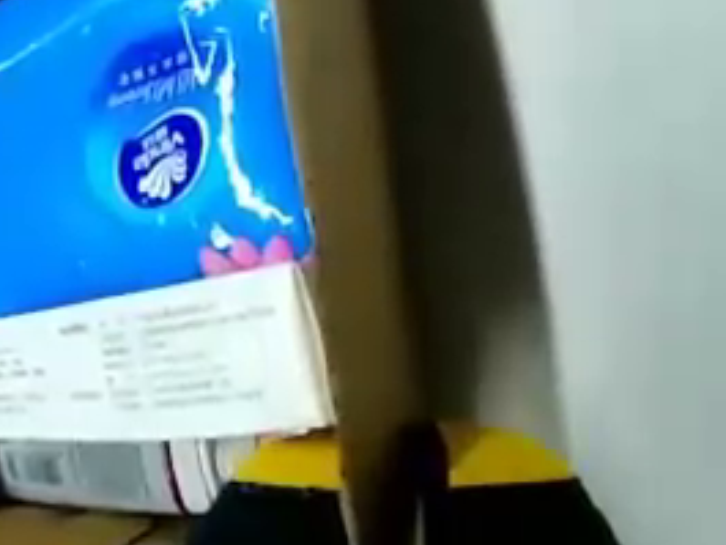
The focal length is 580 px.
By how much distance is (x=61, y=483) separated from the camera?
146mm

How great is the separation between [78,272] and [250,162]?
46 mm

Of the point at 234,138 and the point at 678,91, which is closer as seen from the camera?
the point at 234,138

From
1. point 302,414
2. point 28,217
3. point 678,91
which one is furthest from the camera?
point 678,91

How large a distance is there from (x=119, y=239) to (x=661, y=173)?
138mm

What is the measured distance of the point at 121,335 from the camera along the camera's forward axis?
0.104 metres

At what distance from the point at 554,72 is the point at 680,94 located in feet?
0.127

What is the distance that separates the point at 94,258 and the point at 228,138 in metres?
0.039

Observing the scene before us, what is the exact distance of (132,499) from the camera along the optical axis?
14.0cm

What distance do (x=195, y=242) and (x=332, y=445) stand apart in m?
0.045

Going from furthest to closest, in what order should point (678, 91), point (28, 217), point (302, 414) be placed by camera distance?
1. point (678, 91)
2. point (28, 217)
3. point (302, 414)

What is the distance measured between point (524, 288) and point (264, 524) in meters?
0.098

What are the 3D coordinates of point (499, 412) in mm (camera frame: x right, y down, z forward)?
(36, 39, 152)

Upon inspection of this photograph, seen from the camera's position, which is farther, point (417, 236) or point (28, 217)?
point (417, 236)

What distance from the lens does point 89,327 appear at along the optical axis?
10.6 cm

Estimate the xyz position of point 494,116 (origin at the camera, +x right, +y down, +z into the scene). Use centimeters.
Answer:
(3.7, -4.3, 15.7)

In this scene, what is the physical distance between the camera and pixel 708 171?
142 mm

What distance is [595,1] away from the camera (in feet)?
0.496

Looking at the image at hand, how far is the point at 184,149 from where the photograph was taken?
0.109m

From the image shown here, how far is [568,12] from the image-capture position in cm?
15.3

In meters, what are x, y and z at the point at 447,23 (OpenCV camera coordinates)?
(0.025, -0.074, 0.161)

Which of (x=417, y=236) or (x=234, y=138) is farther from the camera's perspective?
(x=417, y=236)

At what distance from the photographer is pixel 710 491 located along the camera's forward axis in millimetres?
137
